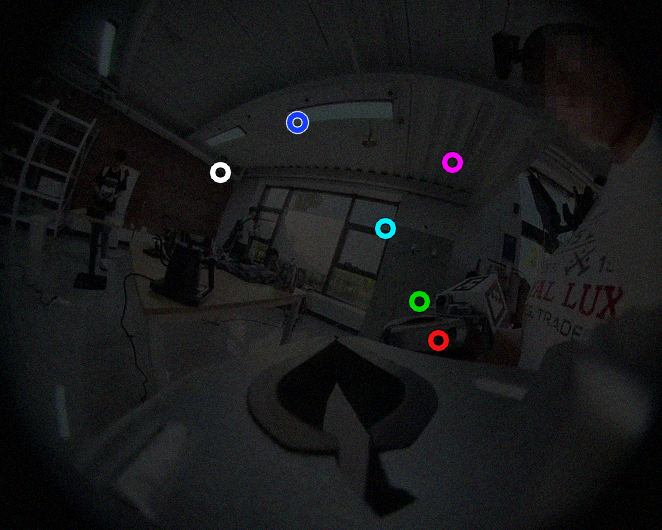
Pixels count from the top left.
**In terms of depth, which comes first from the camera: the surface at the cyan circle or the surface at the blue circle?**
The surface at the blue circle

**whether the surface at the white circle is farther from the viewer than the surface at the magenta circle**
Yep

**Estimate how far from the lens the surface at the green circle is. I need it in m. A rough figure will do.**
1.9 m

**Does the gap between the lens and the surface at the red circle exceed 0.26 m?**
Nope

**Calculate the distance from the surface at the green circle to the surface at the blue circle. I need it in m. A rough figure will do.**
2.8 m

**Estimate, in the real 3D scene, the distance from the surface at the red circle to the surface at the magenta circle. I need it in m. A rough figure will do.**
2.6 m

